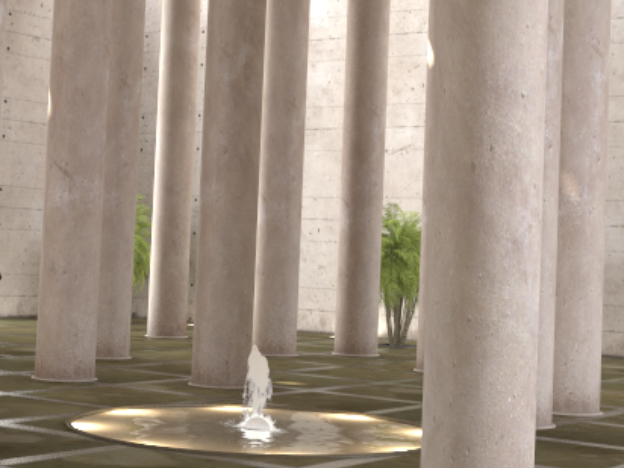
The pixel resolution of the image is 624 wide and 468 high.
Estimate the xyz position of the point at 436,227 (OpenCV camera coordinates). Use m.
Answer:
(0.88, -0.05, 9.52)

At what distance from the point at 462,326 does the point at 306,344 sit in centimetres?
1792

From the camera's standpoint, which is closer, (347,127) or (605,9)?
(605,9)

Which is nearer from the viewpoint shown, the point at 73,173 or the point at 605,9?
the point at 605,9

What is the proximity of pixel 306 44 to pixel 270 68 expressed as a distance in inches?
32.0

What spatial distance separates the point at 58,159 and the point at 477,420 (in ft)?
32.5

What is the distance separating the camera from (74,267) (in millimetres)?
17765

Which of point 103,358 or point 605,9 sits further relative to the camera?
point 103,358

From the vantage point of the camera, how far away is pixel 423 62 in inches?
1175

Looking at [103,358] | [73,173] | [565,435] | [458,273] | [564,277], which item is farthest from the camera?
[103,358]

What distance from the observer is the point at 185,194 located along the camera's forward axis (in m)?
27.5

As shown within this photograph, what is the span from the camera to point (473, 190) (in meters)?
9.33

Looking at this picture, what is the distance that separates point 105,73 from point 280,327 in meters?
7.23

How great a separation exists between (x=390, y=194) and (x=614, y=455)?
17.4 meters

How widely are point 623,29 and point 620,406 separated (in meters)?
11.7

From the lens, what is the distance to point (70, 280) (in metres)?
17.7

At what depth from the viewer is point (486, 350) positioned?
30.5ft

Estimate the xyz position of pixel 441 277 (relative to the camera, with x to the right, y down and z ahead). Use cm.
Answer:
(90, 30, 945)

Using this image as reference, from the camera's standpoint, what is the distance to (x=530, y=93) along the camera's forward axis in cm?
940

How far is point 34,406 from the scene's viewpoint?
1486 centimetres

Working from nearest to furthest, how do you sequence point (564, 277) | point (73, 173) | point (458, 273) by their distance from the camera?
point (458, 273), point (564, 277), point (73, 173)

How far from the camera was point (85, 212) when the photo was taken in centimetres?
1782

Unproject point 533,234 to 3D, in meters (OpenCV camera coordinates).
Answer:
(1.55, 0.00, 9.44)
